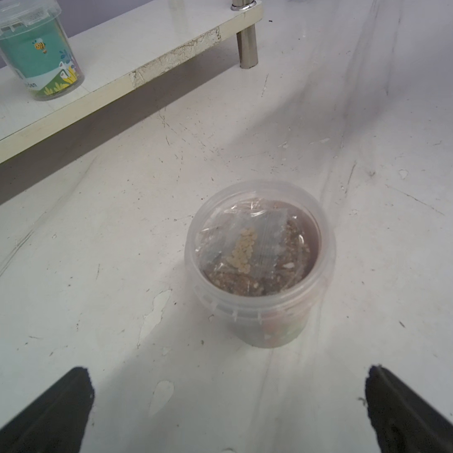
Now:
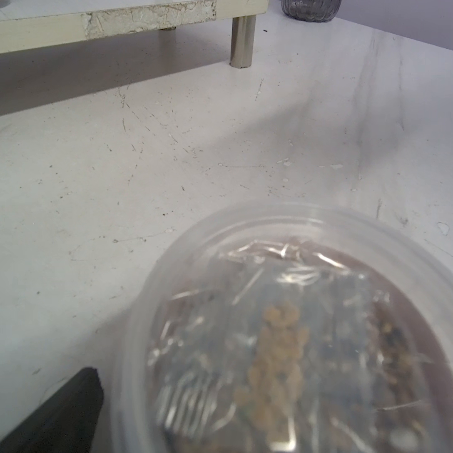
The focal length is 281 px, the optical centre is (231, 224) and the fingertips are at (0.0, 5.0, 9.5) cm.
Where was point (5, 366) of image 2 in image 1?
[132, 289]
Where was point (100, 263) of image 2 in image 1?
[168, 234]
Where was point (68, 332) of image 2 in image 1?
[159, 271]
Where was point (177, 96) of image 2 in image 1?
[201, 108]
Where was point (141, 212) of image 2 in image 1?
[187, 200]
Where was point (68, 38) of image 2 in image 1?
[124, 92]
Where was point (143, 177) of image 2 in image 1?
[186, 176]
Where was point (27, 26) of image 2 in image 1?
[100, 93]
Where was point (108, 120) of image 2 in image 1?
[156, 139]
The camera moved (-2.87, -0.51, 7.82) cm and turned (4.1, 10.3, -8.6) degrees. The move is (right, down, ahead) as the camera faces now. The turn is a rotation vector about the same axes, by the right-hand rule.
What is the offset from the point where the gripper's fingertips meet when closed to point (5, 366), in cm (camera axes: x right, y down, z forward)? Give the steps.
Match in image 1: (132, 289)
Lens distortion: small
Without the rotation = (132, 289) rotated by (-4.1, -10.3, 8.6) degrees = (57, 296)
Parallax in y = 296 - 366 = -70 px
Pixels from centre = 296 - 224 = 72 px
Depth = (focal length * move down - pixels from centre * move ahead) / parallax = (281 * (-0.51) - 72 * 7.82) / (-70) = (-143.31 - 563.04) / (-70) = -706.35 / (-70) = 10.1 cm
Right of the camera: about -8.1 cm
Down from the camera: about 4.8 cm
From the fingertips = (right, down, depth) - fingertips = (-8.1, 4.8, 10.1) - (0.0, 5.0, 9.5) = (-8.1, -0.2, 0.6) cm
Is that point where the fingertips would close? no
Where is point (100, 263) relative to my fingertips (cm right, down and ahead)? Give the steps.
Match in image 1: (168, 234)
Lens distortion: small, but non-square pixels can throw off triangulation
Depth by eye: about 13.5 cm
Right of the camera: about -6.3 cm
Down from the camera: about 1.7 cm
From the fingertips = (right, down, depth) - fingertips = (-6.3, 1.7, 13.5) - (0.0, 5.0, 9.5) = (-6.3, -3.3, 4.0) cm
Is that point where the fingertips would close? no
